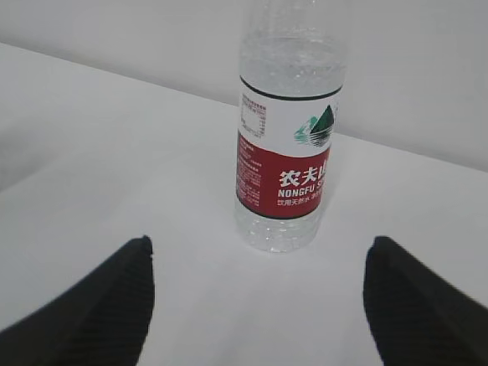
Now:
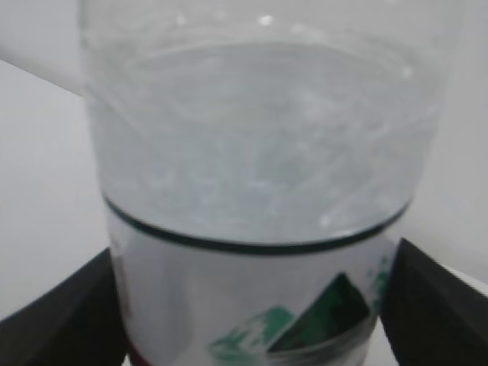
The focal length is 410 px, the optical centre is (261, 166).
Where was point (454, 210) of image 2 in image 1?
[356, 119]
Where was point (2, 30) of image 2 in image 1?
out of view
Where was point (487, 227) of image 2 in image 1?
[373, 125]
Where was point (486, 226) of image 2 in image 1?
[373, 125]
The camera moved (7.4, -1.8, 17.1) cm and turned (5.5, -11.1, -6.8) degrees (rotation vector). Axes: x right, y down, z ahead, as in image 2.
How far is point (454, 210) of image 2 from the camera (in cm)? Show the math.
In image 1: (356, 119)
Lens distortion: small
Without the rotation = (356, 119) rotated by (-5.5, 11.1, 6.8) degrees = (447, 174)
Parallax in y = 174 - 210 = -36 px
Pixels from centre = 174 - 166 = 8 px
Depth = (focal length * move down - pixels from centre * move ahead) / parallax = (410 * (-1.8) - 8 * 17.1) / (-36) = (-738 - 136.8) / (-36) = -874.8 / (-36) = 24.3 cm
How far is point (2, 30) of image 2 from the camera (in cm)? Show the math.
In image 1: out of view, so can't triangulate
Estimated depth ≈ 47.0 cm
